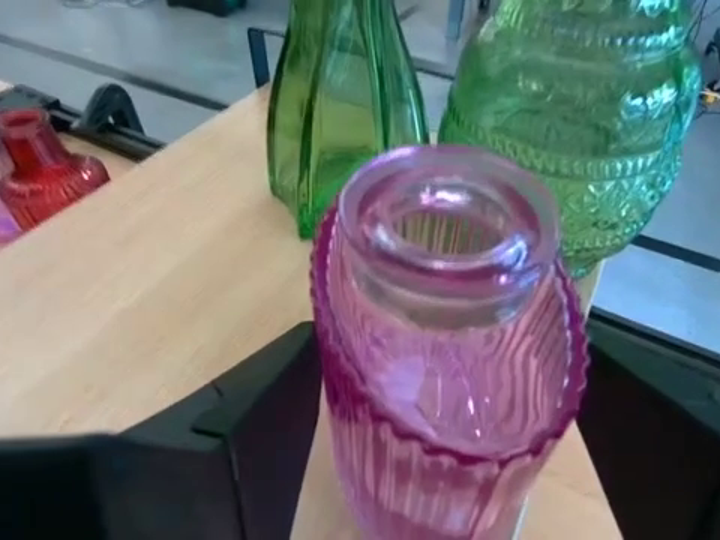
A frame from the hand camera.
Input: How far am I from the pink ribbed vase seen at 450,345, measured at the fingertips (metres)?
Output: 0.024 m
